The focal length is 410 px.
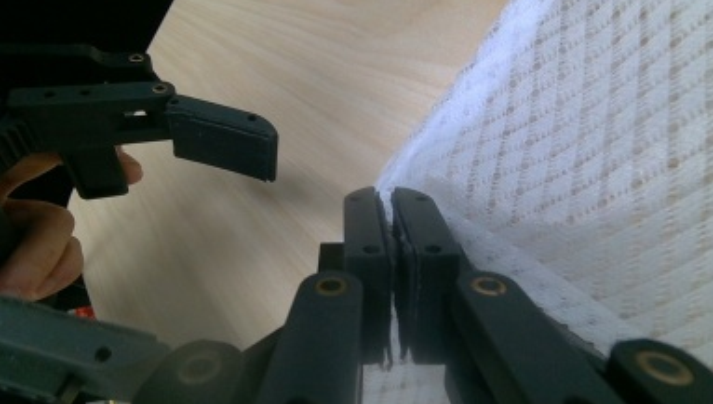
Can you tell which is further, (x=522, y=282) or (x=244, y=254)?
(x=244, y=254)

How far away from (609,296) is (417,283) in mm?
53

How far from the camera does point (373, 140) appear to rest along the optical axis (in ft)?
0.53

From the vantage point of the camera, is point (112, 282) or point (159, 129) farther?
point (112, 282)

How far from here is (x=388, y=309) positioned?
2.98 inches

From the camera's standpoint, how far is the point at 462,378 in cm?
6.7

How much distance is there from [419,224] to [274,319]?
0.359 ft

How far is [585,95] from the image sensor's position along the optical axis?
9.8 centimetres

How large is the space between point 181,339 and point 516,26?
0.659 feet

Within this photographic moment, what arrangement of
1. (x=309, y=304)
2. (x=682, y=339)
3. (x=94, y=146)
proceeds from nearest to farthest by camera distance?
(x=309, y=304) → (x=682, y=339) → (x=94, y=146)

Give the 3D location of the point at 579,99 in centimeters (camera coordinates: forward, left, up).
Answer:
(9.9, -5.4, 2.5)

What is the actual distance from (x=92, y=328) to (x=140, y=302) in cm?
16.2

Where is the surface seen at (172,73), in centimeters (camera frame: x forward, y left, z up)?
(28.6, 13.2, 9.2)

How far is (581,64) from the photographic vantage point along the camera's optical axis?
10.6cm

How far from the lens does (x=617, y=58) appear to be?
11.1cm

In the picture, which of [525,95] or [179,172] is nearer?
[525,95]

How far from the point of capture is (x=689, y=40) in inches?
3.92

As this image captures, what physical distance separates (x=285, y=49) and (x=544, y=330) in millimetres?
192

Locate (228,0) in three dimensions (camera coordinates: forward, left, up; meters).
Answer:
(0.263, 0.085, 0.133)

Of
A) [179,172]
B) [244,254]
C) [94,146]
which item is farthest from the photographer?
[179,172]

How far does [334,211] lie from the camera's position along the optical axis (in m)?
0.17

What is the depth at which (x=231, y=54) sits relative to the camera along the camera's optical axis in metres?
0.24

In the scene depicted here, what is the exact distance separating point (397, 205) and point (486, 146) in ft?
0.11
